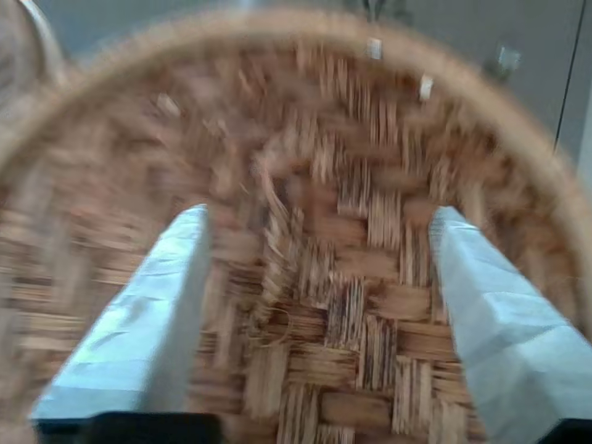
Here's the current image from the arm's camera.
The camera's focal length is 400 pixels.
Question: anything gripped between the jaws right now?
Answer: No, nothing visible between them

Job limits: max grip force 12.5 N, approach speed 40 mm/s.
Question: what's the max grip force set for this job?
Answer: 12.5 N

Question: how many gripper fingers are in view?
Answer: Two

Question: please estimate depth for the spot at [67, 135]
In metres, please. A rough figure will do. Answer in JSON.
Answer: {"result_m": 0.19}

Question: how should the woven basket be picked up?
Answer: Grip it gently by the rim so the woven strips don't get crushed or snagged.

